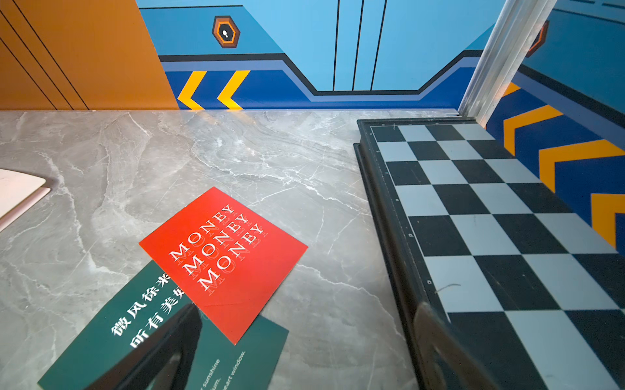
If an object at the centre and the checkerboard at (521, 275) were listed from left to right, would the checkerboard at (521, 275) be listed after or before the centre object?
after
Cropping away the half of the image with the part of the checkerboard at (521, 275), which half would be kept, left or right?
left
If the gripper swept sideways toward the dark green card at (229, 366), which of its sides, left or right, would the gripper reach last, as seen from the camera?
left
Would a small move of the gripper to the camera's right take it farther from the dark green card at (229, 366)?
yes
